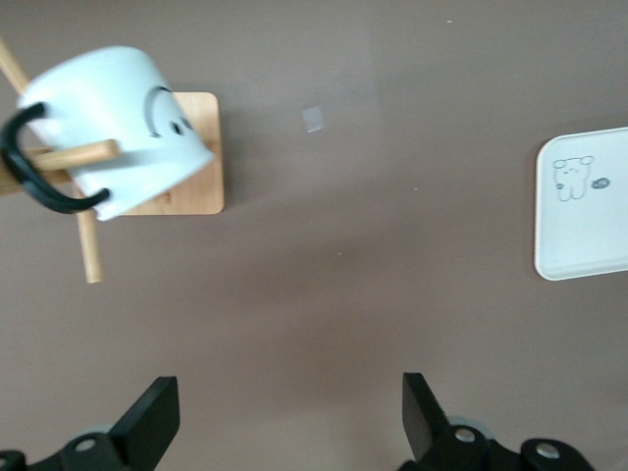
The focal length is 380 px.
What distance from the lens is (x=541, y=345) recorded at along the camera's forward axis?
622 millimetres

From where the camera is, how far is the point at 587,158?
54.7cm

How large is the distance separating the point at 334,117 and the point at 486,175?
0.769ft

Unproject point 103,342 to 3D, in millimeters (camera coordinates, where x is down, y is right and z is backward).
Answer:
(156, -324, -572)

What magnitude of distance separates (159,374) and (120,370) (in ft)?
0.196

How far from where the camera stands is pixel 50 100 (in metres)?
0.215

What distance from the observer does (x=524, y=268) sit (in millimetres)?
585

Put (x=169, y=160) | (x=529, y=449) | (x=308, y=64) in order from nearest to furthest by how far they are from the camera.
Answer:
(x=529, y=449), (x=169, y=160), (x=308, y=64)

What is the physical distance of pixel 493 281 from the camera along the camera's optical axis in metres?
0.587

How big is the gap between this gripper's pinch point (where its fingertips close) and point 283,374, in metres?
0.468

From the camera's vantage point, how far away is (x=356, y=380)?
616 millimetres

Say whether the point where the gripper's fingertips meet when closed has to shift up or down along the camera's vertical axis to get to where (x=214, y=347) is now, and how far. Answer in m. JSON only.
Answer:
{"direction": "down", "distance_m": 0.104}

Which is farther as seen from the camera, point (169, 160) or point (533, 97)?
point (533, 97)

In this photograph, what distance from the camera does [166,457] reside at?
0.630 meters

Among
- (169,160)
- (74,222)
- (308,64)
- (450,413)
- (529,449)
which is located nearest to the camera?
(529,449)

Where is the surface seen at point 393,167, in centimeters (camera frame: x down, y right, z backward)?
(-10.2, 10.8, -53.4)

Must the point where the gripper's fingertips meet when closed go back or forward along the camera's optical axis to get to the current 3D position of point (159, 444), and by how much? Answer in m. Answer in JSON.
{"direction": "back", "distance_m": 0.032}

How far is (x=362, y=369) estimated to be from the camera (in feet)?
2.005

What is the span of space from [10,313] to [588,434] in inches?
38.26

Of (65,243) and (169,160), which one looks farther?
(65,243)

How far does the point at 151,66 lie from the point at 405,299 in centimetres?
46.6

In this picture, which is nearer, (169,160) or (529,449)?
(529,449)

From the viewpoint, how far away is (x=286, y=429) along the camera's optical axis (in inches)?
24.85

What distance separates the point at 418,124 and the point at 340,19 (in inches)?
6.67

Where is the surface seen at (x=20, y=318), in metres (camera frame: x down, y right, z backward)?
(0.116, -0.437, -0.555)

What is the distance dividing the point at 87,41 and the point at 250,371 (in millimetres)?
506

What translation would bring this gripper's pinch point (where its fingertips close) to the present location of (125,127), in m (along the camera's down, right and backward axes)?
(-0.130, -0.104, -0.062)
